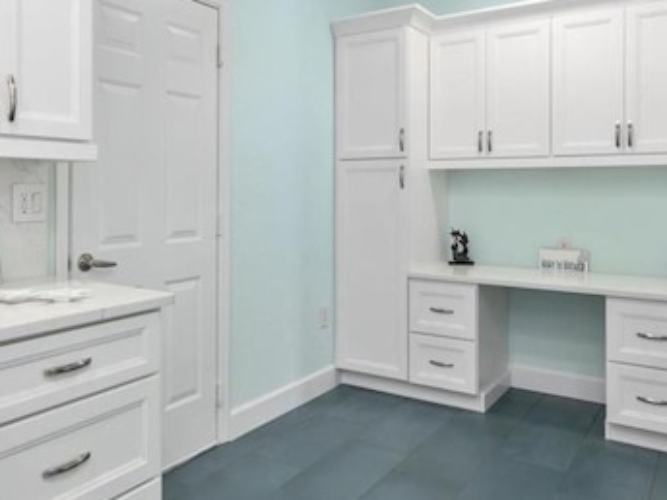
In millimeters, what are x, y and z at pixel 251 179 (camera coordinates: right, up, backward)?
(-433, 372, -3175)

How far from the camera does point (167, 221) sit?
2699 mm

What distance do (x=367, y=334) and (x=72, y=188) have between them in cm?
215

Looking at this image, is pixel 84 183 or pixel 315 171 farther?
pixel 315 171

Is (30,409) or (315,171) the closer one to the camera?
(30,409)

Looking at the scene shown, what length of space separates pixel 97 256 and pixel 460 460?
188 centimetres

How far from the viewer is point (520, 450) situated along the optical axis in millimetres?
3168

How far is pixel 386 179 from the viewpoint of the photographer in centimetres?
376

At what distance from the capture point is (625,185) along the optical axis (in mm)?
3703

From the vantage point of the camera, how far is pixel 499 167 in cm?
378

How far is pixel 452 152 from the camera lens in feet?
12.7

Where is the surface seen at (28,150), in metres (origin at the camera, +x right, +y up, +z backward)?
(-0.90, 0.29, -1.73)

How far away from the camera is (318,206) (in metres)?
3.77

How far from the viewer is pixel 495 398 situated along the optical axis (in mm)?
3857

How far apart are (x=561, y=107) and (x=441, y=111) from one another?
2.26ft

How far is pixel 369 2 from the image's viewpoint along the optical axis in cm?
427

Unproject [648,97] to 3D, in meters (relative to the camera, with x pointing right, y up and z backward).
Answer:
(1.62, 0.80, -3.35)

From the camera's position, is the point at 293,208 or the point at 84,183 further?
the point at 293,208

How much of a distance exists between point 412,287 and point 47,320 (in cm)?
252

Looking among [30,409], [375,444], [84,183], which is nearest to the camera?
[30,409]

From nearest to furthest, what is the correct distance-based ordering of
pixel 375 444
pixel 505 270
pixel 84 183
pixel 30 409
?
pixel 30 409 → pixel 84 183 → pixel 375 444 → pixel 505 270

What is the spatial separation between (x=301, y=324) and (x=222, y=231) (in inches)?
35.4

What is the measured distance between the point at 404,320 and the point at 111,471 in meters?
2.29
